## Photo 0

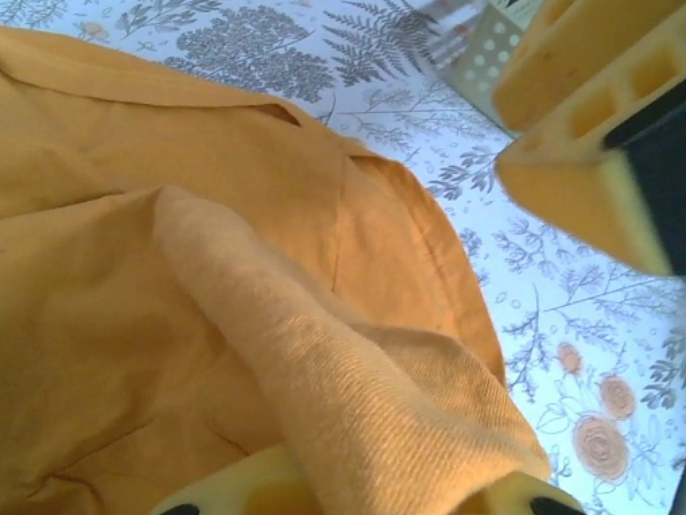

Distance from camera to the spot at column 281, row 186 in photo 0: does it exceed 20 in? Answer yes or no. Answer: No.
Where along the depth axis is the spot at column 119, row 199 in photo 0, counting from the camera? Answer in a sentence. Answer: It's roughly 9.1 in from the lens.
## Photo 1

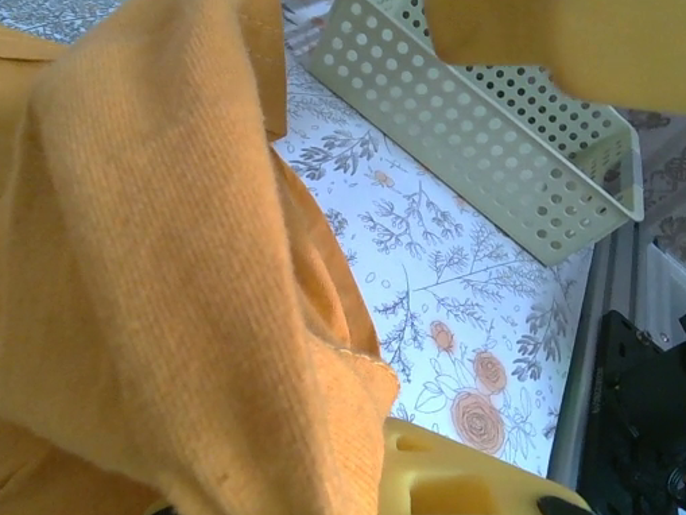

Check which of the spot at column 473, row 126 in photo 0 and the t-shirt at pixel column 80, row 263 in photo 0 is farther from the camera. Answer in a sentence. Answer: The spot at column 473, row 126 in photo 0, it's more distant.
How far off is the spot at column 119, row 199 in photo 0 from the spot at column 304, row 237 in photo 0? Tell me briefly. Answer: Estimated: 4.1 in.
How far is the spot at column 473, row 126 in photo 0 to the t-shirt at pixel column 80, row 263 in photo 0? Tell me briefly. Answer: Just about 12.7 in.
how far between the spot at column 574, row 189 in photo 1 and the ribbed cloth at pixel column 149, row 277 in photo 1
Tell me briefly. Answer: About 15.5 in apart.
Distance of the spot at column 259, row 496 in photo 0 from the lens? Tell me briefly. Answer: Close to 2.8 in.
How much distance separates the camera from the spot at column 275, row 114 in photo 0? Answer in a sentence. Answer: It's about 13.2 in away.
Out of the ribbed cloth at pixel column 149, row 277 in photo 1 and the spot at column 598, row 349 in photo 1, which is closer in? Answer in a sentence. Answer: The ribbed cloth at pixel column 149, row 277 in photo 1 is nearer.
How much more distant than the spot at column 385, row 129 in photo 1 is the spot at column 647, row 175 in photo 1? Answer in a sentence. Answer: It's 5.6 in farther away.
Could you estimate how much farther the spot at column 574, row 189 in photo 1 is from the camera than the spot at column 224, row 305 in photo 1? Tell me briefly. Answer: 13.4 in behind.
